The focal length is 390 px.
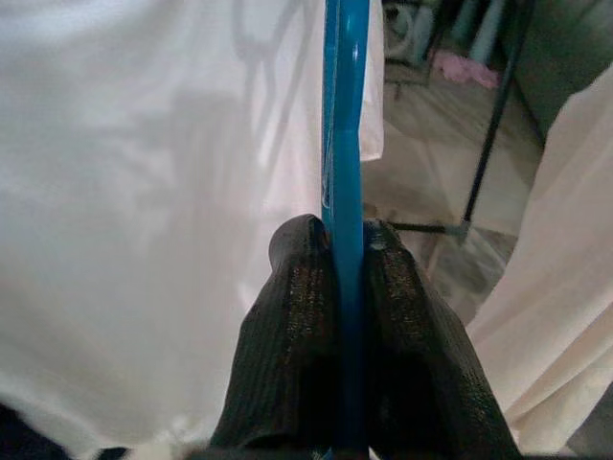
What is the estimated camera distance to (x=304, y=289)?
0.065 metres

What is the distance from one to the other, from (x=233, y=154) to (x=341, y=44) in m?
0.268

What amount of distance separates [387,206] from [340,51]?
0.846 metres

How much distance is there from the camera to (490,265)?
2.751 ft

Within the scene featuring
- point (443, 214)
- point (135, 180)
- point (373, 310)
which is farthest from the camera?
point (443, 214)

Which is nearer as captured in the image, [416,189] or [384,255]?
[384,255]

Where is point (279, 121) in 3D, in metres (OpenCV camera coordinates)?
(-0.025, -0.095, 0.345)

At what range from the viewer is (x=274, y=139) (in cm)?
35.3

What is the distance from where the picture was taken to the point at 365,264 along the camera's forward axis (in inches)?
2.89

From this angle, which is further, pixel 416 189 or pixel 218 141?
pixel 416 189

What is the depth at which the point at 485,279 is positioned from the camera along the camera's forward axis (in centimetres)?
82.4

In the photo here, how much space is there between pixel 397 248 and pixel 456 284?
0.807 meters

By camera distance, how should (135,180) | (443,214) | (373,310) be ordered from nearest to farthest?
(373,310) → (135,180) → (443,214)

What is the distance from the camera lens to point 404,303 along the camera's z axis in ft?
0.209

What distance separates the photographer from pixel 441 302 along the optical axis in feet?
0.217

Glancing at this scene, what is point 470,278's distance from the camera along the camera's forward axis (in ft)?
2.702

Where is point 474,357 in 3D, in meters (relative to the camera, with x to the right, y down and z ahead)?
(0.026, 0.020, 0.061)

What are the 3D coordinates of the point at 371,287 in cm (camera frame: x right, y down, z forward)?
(1.1, 1.0, 6.8)

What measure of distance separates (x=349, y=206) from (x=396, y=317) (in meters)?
0.025

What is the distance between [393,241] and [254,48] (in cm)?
25.5

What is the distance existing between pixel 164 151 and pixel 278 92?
0.364ft

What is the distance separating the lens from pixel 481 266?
2.745ft
